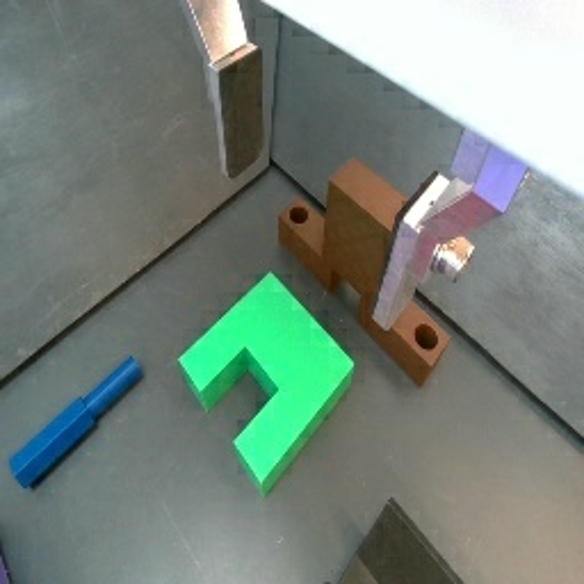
* **the blue peg at (69, 423) camera range:** 27.0 centimetres
* **the surface at (288, 363) camera range:** 28.3 centimetres
* **the brown wooden stand at (366, 252) camera range:** 28.3 centimetres
* **the surface at (361, 555) camera range:** 24.0 centimetres
